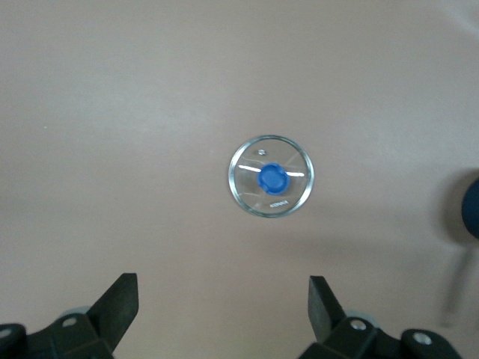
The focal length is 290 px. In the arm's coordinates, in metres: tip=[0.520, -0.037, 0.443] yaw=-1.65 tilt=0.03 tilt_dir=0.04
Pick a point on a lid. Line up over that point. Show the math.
Lid: pixel (272, 175)
Going straight down, the gripper lands at: (238, 200)
Gap right in the image: about 0.066 m
Gap up in the image: about 0.052 m
Image right, in the arm's axes = (cos(yaw), sin(yaw)) = (cos(-1.65), sin(-1.65)) = (-0.079, -0.997)
Image up, in the arm's axes = (-sin(yaw), cos(yaw)) = (0.997, -0.079)
Move = gap right * image right + gap up * image up = 0.066 * (-0.079, -0.997) + 0.052 * (0.997, -0.079) = (0.047, -0.070) m
Goal = tip + move = (0.520, -0.037) + (0.047, -0.070) = (0.567, -0.107) m
Length of the move = sqrt(0.047^2 + (-0.070)^2) = 0.084 m
Lined up to begin with (within 0.02 m)? 0.084 >= 0.02, so no
